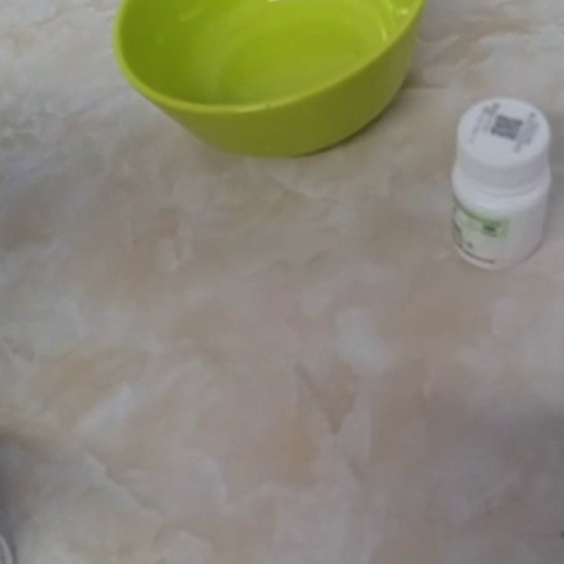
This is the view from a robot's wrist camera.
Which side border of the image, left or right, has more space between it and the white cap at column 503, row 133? left
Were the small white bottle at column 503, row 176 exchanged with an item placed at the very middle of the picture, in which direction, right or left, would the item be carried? right
